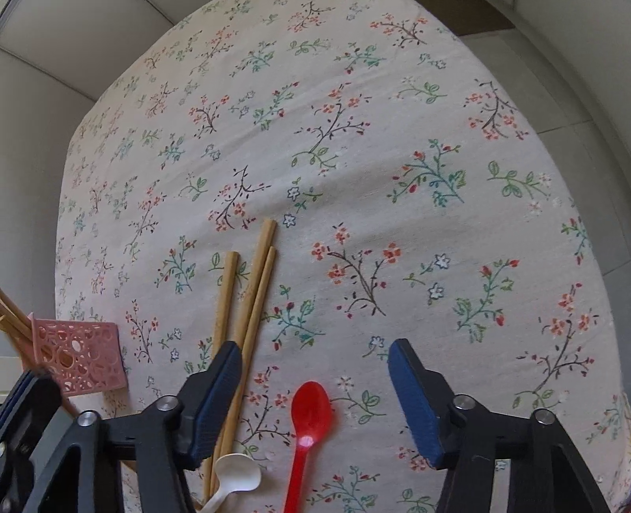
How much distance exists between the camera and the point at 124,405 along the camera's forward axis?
0.736 ft

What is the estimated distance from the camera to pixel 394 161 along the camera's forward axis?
16.8 cm

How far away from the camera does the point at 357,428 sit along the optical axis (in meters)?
0.156

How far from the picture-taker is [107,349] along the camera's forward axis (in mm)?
218

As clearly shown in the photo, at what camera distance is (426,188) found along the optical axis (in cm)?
15.9

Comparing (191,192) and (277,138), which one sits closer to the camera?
(277,138)

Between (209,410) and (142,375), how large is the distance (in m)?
0.212

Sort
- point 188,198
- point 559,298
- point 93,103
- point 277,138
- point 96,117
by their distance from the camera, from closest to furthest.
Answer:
1. point 559,298
2. point 277,138
3. point 188,198
4. point 96,117
5. point 93,103

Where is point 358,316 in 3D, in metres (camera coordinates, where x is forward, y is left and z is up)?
(0.166, -0.024, -0.029)

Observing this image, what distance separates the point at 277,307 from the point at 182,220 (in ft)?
0.372

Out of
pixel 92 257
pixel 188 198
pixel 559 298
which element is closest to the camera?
pixel 559 298

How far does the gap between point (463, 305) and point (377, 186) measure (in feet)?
0.279

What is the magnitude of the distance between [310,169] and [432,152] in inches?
3.12

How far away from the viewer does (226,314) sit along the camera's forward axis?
19.2cm

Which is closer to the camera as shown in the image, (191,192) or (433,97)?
(433,97)

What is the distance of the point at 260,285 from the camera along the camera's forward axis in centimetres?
18.4

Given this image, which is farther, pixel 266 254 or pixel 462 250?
pixel 266 254

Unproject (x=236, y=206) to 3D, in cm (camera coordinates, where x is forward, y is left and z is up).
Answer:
(20.1, 5.7, 4.3)

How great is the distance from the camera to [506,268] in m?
0.139

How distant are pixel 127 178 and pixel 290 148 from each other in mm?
206

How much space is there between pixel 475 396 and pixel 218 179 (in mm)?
233

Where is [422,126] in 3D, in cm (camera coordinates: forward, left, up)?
(16.5, -6.7, 8.9)

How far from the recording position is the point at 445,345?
0.147 metres
